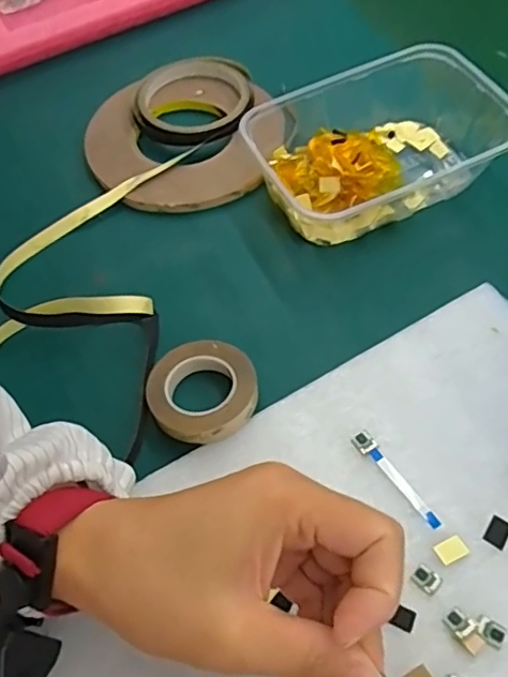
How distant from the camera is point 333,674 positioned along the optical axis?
0.211 m

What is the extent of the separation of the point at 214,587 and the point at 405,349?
0.658ft

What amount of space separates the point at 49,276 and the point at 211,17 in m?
0.323

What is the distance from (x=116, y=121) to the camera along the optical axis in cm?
46.5

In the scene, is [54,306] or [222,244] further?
[222,244]

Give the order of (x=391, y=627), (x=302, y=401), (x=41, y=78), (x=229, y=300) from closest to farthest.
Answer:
(x=391, y=627), (x=302, y=401), (x=229, y=300), (x=41, y=78)

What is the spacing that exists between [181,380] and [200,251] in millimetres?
108

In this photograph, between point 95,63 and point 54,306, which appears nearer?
point 54,306

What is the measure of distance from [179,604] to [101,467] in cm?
8.5

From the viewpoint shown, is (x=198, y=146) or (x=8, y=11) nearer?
(x=198, y=146)

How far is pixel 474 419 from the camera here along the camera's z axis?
0.335m

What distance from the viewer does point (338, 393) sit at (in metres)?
0.342

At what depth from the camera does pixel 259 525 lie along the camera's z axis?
0.684 feet

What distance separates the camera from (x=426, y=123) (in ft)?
1.532

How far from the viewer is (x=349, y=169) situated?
40.3 centimetres

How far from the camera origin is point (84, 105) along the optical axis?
1.718ft

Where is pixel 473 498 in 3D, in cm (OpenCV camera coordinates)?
(11.0, 8.2, 31.0)

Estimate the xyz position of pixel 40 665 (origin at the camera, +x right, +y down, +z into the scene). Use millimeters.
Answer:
(-92, 140, 243)

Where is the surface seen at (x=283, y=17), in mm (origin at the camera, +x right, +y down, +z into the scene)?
(26, -314, 596)

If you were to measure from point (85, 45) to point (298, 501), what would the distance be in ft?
1.613

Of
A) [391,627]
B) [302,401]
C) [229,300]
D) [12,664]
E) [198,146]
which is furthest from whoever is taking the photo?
[198,146]

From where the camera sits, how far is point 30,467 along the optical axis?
0.753 ft

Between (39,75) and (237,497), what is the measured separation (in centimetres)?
46.3
